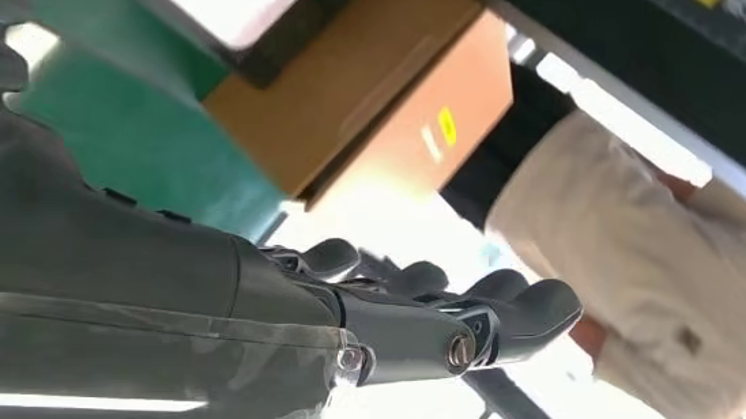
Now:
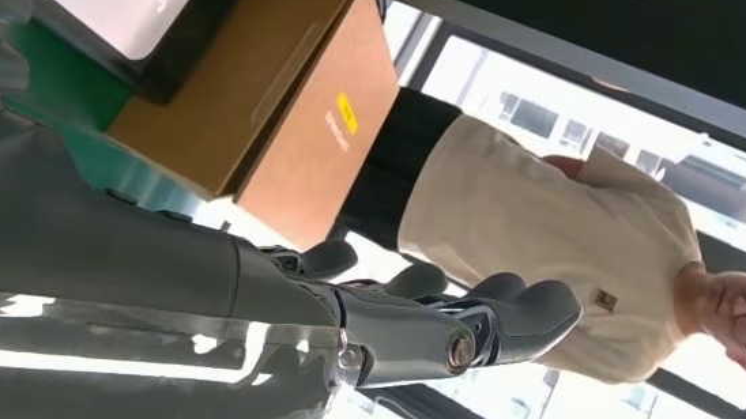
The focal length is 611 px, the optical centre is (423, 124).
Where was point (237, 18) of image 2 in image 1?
[352, 12]
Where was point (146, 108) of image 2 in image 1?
[242, 88]
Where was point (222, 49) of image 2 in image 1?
[329, 43]
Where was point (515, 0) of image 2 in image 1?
[659, 78]
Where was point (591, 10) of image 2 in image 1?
out of view
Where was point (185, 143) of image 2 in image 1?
[273, 135]
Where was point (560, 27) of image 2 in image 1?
[706, 126]
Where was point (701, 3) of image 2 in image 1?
out of view
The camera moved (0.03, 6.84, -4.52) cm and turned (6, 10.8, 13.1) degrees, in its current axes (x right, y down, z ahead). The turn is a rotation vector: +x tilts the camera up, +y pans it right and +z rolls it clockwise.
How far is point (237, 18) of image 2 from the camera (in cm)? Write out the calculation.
Match in image 1: (352, 12)
Lens distortion: small
With the camera's turn undone = (352, 12) rotated by (-6, -10.8, -13.1) degrees = (216, 106)
Shift in y = 106 - 18 = 88 px
Pixels from centre = 106 - 124 = -18 px
Depth = (focal length * move down - pixels from centre * move ahead) / shift = (611 * 6.84 - (-18) * (-4.52)) / 88 = (4179.24 - 81.36) / 88 = 4097.88 / 88 = 46.6 cm
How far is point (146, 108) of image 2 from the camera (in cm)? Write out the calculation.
Match in image 1: (242, 88)
Lens distortion: small
With the camera's turn undone = (242, 88) rotated by (-6, -10.8, -13.1) degrees = (112, 211)
Shift in y = 211 - 108 = 103 px
Pixels from centre = 211 - 124 = 87 px
Depth = (focal length * move down - pixels from centre * move ahead) / shift = (611 * 6.84 - 87 * (-4.52)) / 103 = (4179.24 - (-393.24)) / 103 = 4572.48 / 103 = 44.4 cm
